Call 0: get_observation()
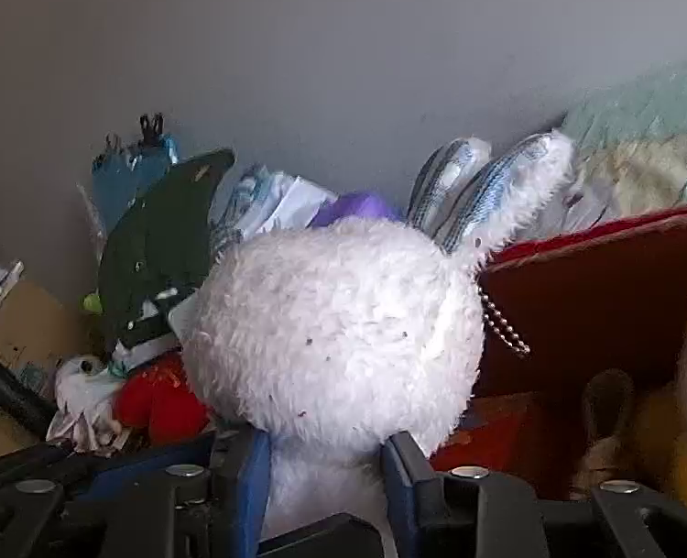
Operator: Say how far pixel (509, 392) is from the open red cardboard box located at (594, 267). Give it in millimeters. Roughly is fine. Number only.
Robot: 109
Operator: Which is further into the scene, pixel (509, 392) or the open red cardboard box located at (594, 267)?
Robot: pixel (509, 392)
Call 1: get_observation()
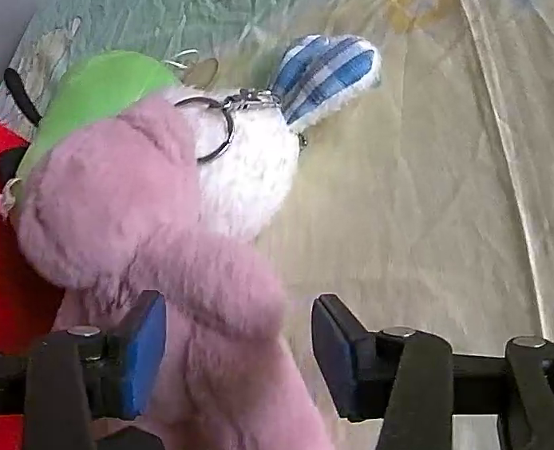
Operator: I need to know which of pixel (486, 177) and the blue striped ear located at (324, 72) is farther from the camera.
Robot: blue striped ear located at (324, 72)
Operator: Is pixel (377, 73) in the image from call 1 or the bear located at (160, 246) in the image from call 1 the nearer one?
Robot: bear located at (160, 246) in the image from call 1
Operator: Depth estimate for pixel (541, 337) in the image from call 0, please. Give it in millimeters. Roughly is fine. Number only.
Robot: 329
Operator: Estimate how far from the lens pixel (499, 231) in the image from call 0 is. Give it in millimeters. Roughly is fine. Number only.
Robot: 163
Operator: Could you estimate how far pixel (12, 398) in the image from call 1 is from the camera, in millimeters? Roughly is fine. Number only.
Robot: 81
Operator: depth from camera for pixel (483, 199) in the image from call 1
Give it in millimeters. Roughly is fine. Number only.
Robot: 195
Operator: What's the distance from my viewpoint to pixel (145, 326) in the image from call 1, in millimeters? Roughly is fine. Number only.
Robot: 108
